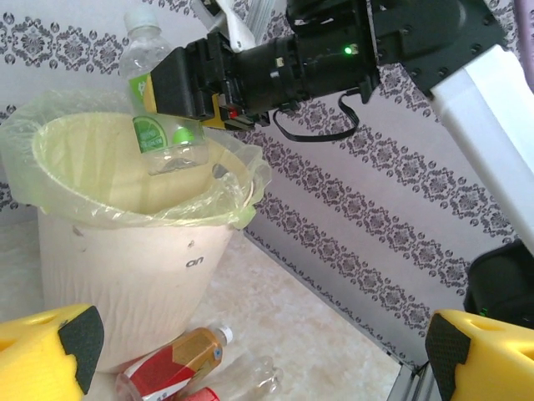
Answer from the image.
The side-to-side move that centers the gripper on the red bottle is 124 mm to the left.
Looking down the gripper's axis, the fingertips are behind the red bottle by 230 mm.
